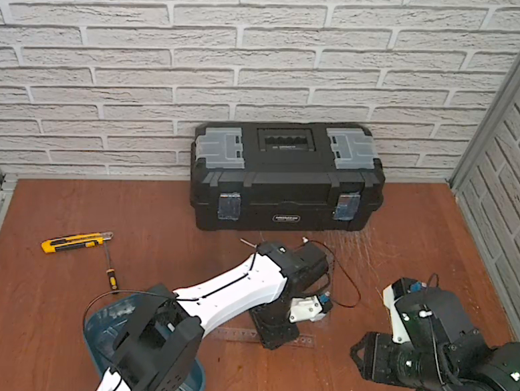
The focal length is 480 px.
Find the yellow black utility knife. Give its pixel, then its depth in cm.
(79, 240), 110.7 cm
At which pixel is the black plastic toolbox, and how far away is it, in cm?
(279, 175), 99.5 cm
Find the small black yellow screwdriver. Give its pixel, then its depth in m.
(113, 282), 1.022 m
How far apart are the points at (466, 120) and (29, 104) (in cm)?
101.2
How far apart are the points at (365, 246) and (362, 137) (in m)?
0.244
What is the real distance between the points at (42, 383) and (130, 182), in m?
0.540
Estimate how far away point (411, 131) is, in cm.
115.6
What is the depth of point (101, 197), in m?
1.195
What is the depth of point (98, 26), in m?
0.956
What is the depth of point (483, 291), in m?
1.029
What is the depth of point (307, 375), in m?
0.914
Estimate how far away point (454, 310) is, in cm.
54.4
